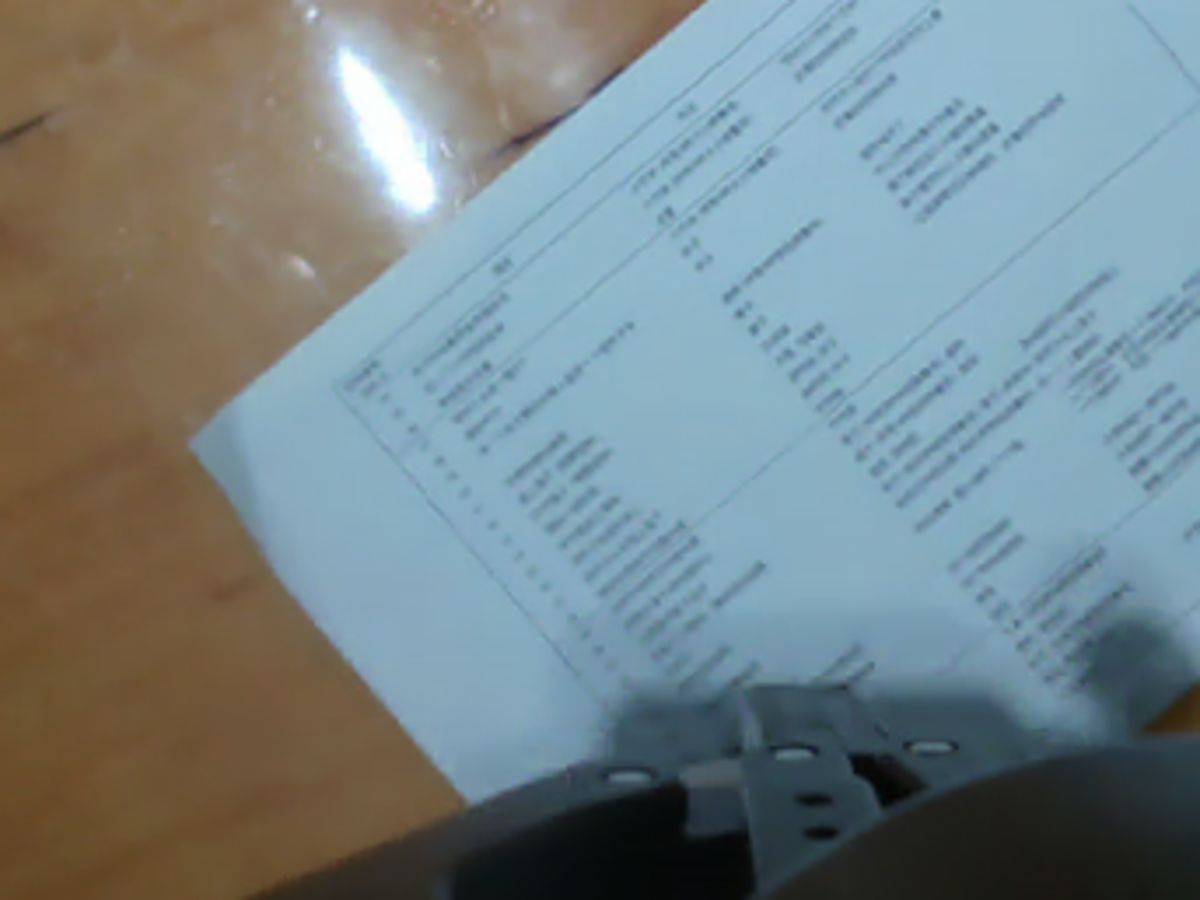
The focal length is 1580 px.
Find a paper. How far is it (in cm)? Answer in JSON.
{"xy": [1012, 288], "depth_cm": 40.2}
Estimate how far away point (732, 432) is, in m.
0.401
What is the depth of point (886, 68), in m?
0.402
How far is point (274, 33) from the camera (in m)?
0.399
